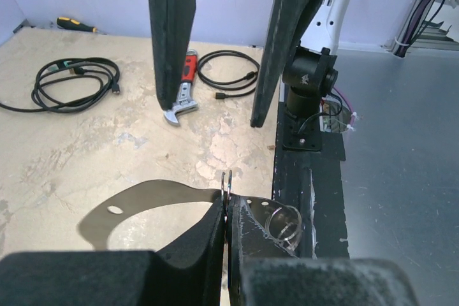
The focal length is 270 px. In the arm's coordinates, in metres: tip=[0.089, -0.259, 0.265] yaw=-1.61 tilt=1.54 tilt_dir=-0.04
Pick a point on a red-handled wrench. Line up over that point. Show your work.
Red-handled wrench: at (185, 105)
Going straight down, the gripper lands at: (238, 303)
Offset right in the picture ≈ -0.112 m
Offset up in the picture ≈ 0.351 m
Picture right, in the arm's axes = (cos(yaw), sin(yaw)) = (cos(-1.61), sin(-1.61)) = (-0.039, -0.999)
Picture up, in the arm's axes = (-sin(yaw), cos(yaw)) = (0.999, -0.039)
Move = offset right × picture right + offset up × picture up = -0.112 × (-0.039, -0.999) + 0.351 × (0.999, -0.039) = (0.355, 0.098) m
New position = tip + move = (0.089, -0.259) + (0.355, 0.098) = (0.444, -0.161) m
Distance to move = √(0.355² + 0.098²) = 0.368 m
Lined up already (within 0.02 m)? 0.368 ≥ 0.02, so no
